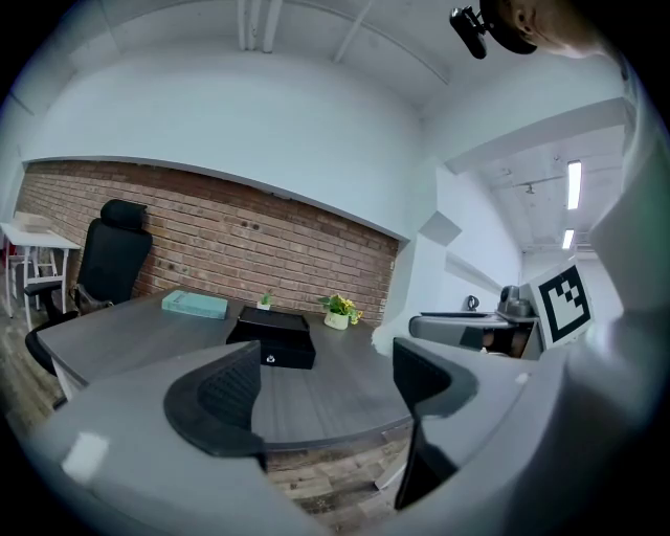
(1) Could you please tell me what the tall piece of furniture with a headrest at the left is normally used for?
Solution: It is an office chair, normally used for sitting at a desk.
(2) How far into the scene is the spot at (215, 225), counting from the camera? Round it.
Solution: ~79 centimetres.
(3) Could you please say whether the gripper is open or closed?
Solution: The gripper is open, with a clear gap between its two fingers.
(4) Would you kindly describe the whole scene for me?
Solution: This is a wide fisheye view of an office with white walls and a strip of exposed brick. A grey desk holds a black box, a teal box-like item and two small potted plants, with a black office chair beside it. The dark fingers of a gripper are in the foreground, and part of a person's head can be seen at the top right.
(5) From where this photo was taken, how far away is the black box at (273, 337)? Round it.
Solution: ~49 centimetres.
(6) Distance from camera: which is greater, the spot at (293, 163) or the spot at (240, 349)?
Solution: The spot at (293, 163).
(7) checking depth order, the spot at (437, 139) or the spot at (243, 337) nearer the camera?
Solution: The spot at (243, 337).
